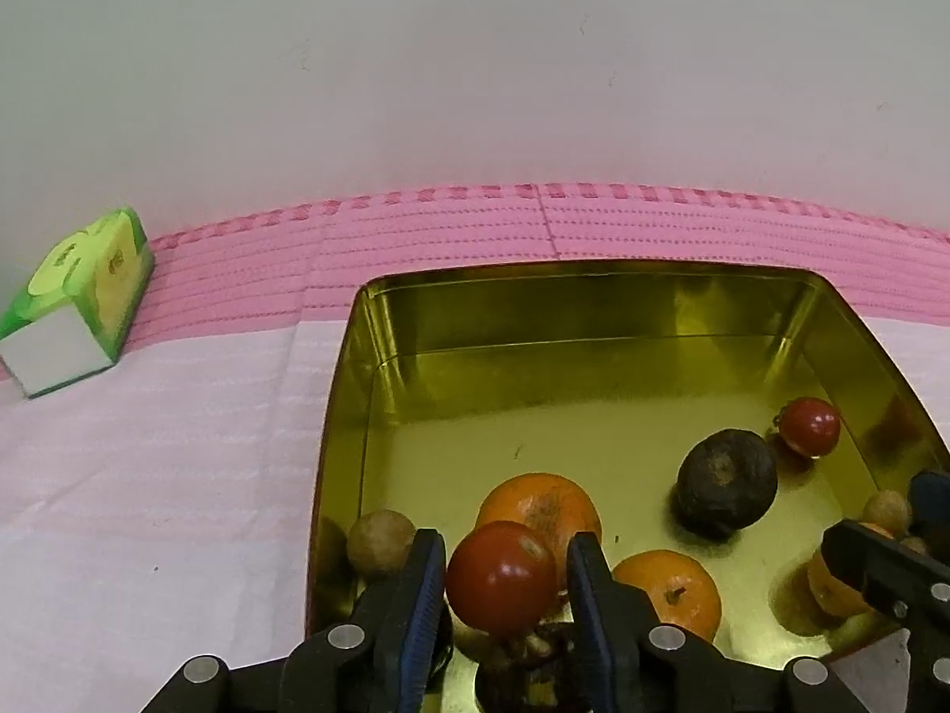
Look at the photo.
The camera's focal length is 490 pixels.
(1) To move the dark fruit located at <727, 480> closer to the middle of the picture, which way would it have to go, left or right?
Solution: Left
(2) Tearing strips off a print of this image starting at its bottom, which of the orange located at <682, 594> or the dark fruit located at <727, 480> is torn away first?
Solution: The orange
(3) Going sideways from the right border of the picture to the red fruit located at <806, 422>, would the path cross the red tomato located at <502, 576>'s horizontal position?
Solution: No
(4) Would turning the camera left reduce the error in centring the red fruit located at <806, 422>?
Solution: No
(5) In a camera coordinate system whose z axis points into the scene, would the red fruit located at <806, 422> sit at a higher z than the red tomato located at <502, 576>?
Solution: Yes
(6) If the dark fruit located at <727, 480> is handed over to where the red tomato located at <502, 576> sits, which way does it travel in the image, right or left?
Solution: Left
